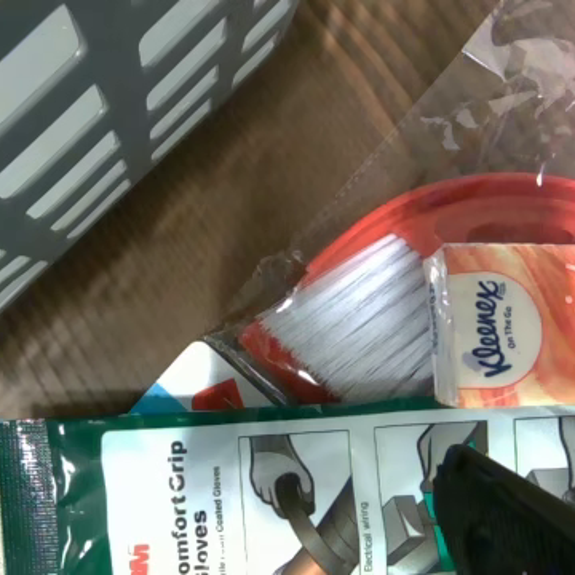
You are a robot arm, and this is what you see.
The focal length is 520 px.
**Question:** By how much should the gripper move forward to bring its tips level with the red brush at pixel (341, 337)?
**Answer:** 10.4 centimetres

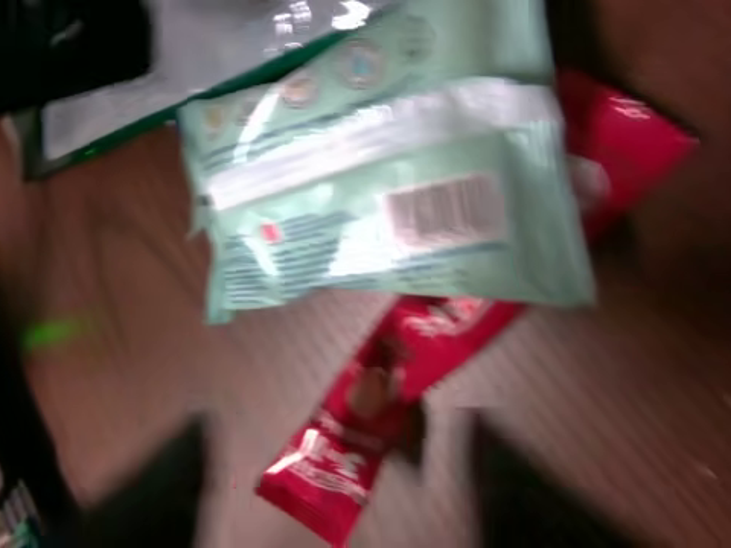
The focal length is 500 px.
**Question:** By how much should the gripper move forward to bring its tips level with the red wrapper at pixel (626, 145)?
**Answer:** 4.6 centimetres

